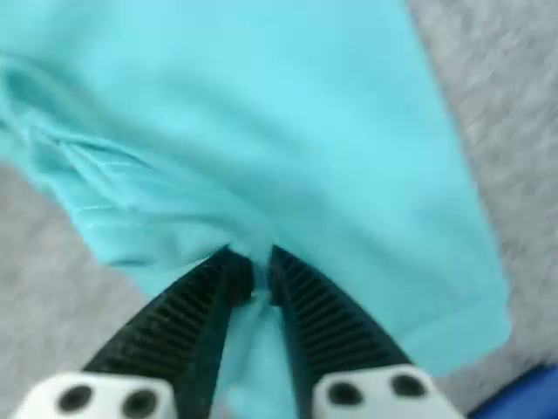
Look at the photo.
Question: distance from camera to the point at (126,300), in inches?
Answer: 6.5

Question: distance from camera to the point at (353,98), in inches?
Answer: 5.2

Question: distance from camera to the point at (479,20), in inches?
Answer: 5.1

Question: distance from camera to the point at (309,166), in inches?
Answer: 5.5

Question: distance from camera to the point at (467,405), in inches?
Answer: 7.9

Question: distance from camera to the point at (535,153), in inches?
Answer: 5.8

